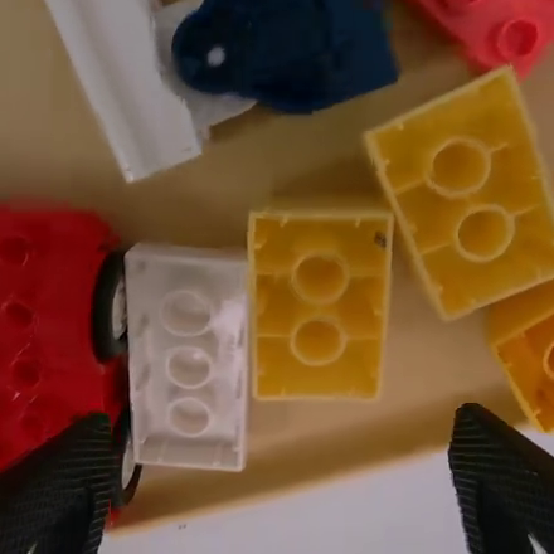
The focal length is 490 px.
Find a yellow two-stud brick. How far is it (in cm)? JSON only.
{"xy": [319, 306], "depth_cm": 11.8}
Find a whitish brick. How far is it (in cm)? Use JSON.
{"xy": [186, 360], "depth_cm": 13.3}
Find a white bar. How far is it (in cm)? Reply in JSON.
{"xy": [115, 56], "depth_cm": 8.4}
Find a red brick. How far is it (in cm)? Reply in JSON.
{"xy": [499, 1], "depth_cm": 10.4}
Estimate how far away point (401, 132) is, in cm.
10.4
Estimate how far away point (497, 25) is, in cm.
10.6
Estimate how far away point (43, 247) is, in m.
0.113
